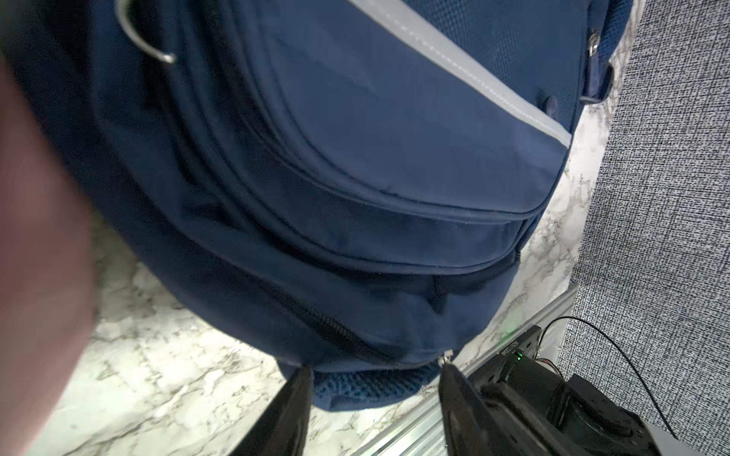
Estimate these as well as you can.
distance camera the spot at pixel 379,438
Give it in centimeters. Estimated at 22.5 cm.
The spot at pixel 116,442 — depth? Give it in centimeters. That's 10.4 cm.
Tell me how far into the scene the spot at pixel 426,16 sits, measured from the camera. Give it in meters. Roughly 0.081 m from the viewpoint.
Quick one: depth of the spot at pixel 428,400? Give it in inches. Roughly 10.3 in.
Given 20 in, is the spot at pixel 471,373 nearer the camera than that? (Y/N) Y.
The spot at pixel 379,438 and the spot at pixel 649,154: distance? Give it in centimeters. approx 60.4 cm
